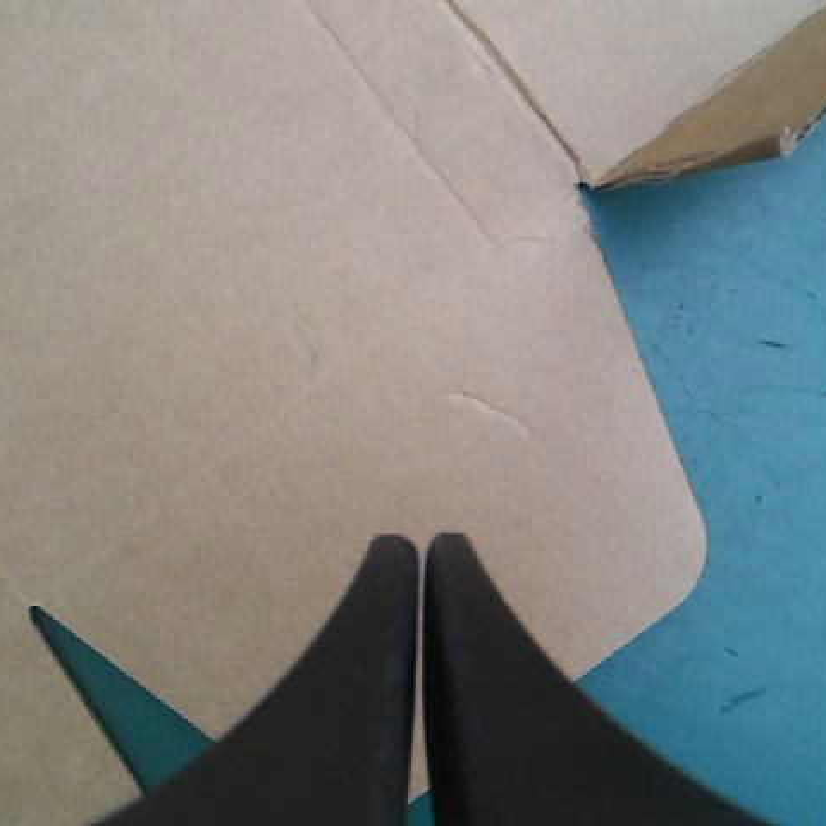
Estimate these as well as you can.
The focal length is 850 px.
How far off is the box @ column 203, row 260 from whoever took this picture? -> Approximately 221 mm.
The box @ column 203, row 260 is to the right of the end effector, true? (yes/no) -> No.
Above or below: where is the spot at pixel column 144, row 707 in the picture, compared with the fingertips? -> Below.
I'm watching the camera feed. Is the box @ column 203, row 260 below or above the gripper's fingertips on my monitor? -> Above.
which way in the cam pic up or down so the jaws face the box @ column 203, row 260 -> Up.
